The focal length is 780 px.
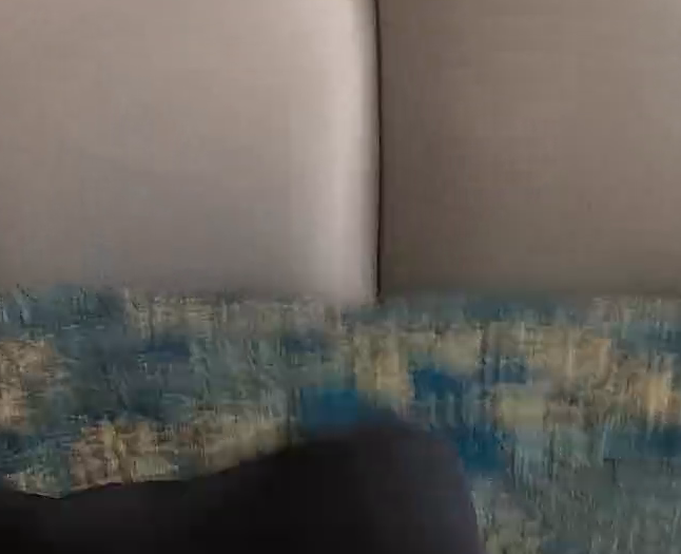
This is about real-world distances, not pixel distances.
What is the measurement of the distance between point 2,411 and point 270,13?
309mm

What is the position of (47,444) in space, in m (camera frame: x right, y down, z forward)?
(-0.097, 0.052, 0.242)

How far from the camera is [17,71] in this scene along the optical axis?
0.459 m

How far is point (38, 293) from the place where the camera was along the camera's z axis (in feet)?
1.503

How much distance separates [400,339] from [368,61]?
22.5 cm

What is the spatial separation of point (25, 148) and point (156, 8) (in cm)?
11.8

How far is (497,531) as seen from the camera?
0.633 ft

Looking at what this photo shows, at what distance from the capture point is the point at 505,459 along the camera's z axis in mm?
226

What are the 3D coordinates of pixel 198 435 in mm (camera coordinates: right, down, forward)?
(-46, 50, 249)

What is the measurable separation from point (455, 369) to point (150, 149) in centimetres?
25.8

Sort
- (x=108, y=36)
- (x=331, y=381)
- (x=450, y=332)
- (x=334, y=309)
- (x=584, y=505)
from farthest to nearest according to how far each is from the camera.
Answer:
(x=108, y=36) > (x=334, y=309) > (x=450, y=332) > (x=331, y=381) > (x=584, y=505)

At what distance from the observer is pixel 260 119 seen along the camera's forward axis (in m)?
0.470

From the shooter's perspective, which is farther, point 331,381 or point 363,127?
point 363,127

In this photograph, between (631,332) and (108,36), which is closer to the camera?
(631,332)

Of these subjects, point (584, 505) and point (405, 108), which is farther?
point (405, 108)

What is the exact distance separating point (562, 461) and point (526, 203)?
26.7cm

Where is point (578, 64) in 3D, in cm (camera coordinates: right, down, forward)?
(14.5, -13.7, 46.6)

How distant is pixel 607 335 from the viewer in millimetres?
337

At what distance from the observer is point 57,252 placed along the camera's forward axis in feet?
1.515

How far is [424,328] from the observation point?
0.354 metres

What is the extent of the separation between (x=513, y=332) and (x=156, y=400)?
6.28 inches

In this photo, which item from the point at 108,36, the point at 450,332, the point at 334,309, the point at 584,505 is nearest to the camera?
the point at 584,505

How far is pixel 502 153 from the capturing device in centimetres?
46.9
